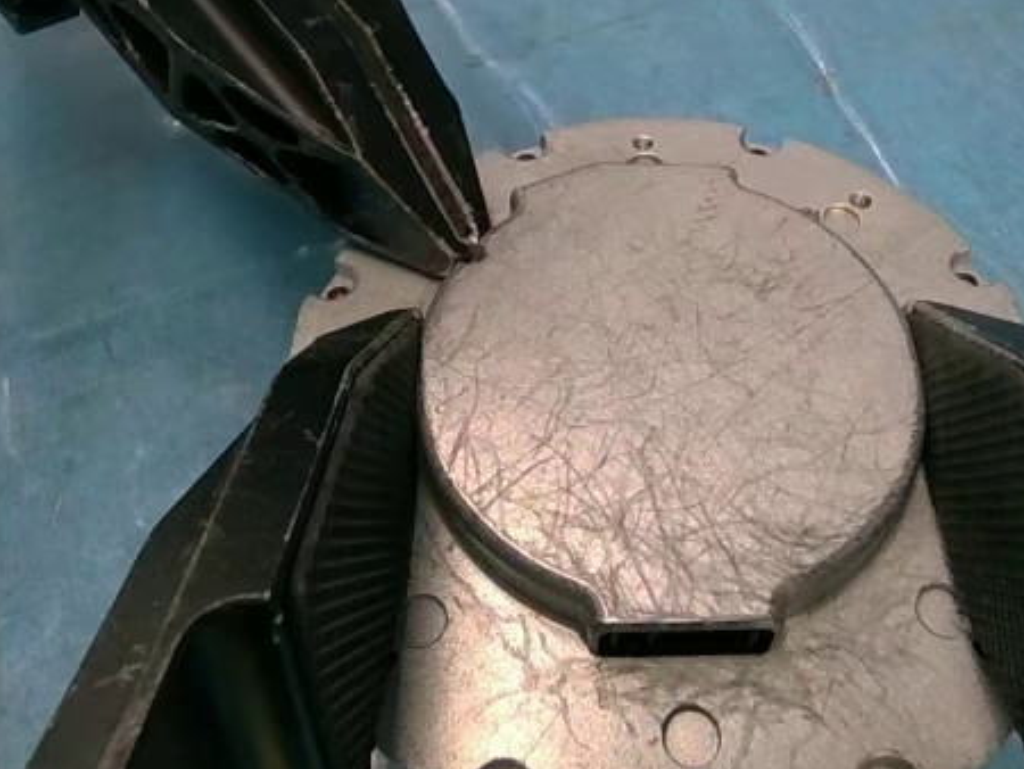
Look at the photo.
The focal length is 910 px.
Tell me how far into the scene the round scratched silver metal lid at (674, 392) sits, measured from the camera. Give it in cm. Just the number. 9
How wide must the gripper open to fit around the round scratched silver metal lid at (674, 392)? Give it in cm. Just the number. 5
